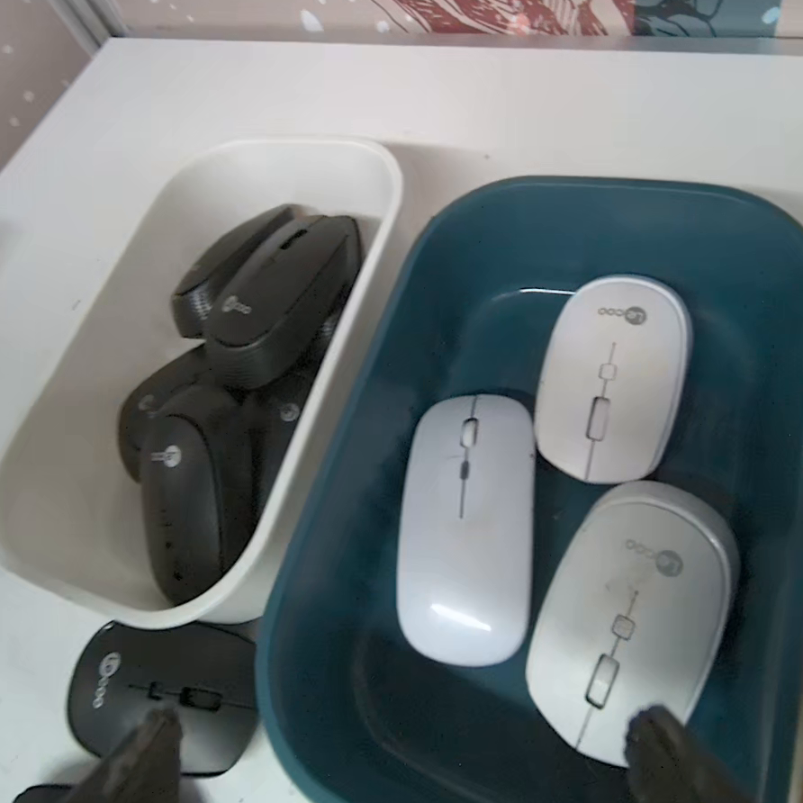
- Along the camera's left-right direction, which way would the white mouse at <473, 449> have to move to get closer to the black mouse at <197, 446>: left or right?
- left
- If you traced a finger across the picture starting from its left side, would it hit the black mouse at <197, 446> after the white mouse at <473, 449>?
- no
